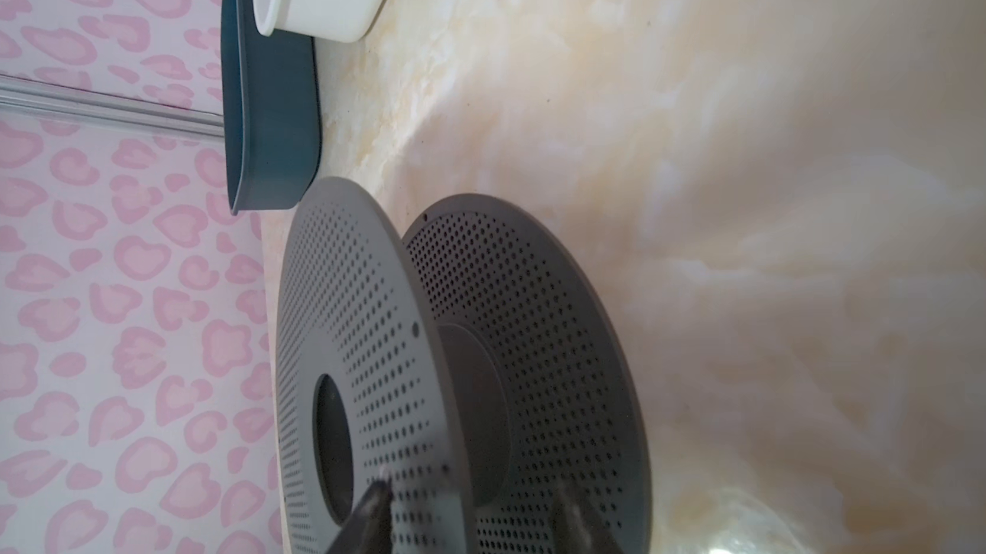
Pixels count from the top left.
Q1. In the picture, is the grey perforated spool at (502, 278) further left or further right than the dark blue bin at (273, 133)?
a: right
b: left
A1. a

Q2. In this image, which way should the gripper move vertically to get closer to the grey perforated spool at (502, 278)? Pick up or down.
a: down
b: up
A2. b

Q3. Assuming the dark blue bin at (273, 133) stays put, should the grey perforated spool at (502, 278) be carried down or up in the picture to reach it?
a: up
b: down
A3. a

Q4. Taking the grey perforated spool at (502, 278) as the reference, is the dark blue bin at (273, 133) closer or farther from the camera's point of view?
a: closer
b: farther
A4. b

